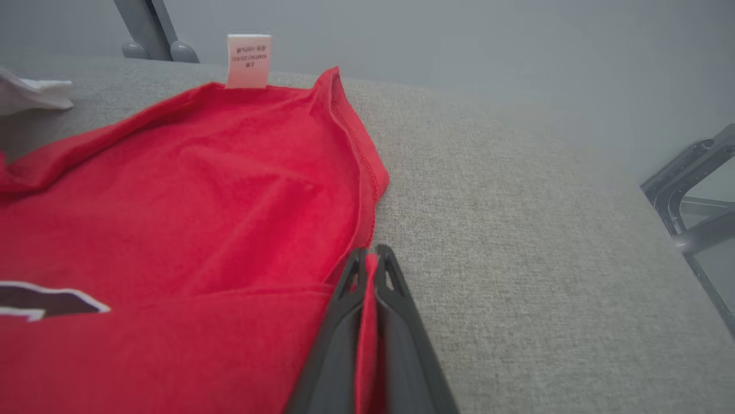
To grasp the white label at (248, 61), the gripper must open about 2.2 cm.
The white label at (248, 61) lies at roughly 15.1 cm from the camera.
